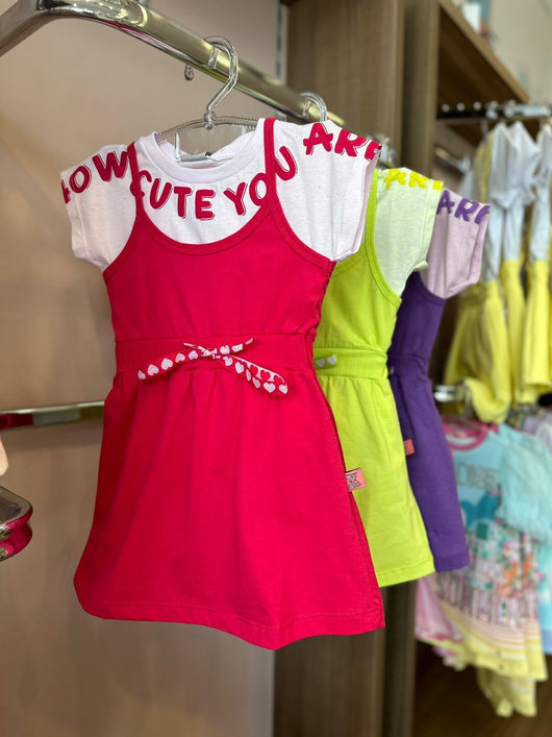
Which is nearer to us in this shot, the white t-shirt at column 227, row 191 or the yellow garment at column 374, row 400?
a: the white t-shirt
b: the yellow garment
a
Which is nearer to us in this shot, the surface at column 212, row 248 or the surface at column 249, row 18?
a: the surface at column 212, row 248
b: the surface at column 249, row 18
a
Which is nearer to us in this shot, the surface at column 420, row 191 or the surface at column 153, row 527?
a: the surface at column 153, row 527
b: the surface at column 420, row 191
a
what depth is the pink garment at column 225, row 441 at
a: 78.6 cm
b: 159.8 cm
a
The white t-shirt at column 227, row 191 is how far from the yellow garment at column 374, row 400?
a: 29.8 cm
b: 14.7 cm
c: 7.3 cm
a
